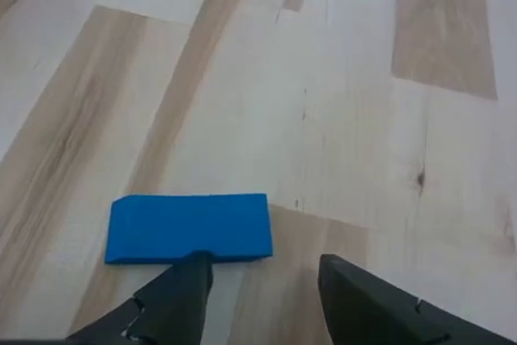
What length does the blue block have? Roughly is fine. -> approximately 44 mm
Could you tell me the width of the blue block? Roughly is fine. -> approximately 17 mm
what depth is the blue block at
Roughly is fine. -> approximately 99 mm
